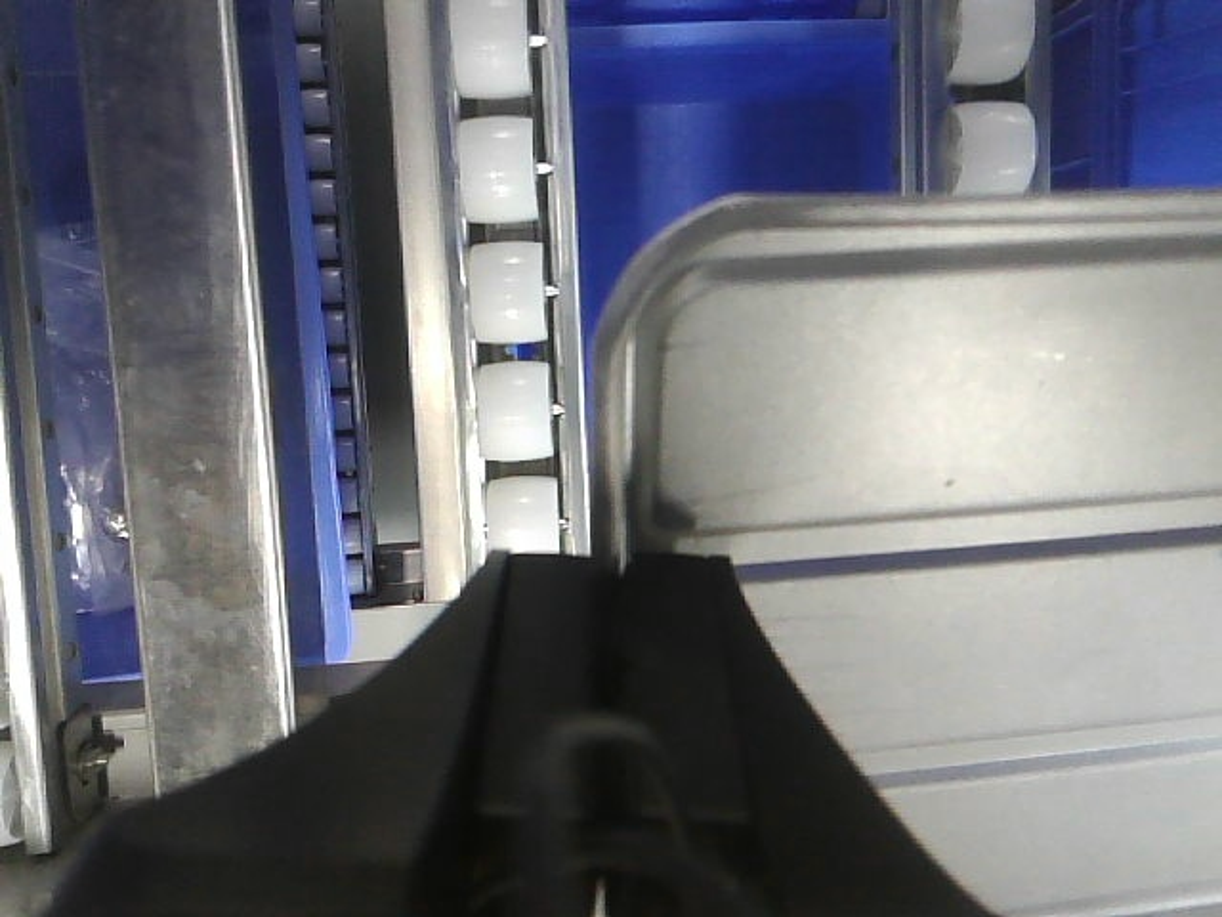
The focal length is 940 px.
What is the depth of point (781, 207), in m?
0.11
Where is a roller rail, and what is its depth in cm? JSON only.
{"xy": [512, 306], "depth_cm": 27.3}
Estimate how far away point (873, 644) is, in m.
0.13
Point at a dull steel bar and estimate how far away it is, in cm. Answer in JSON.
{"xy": [191, 383], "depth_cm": 24.8}
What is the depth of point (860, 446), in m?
0.12
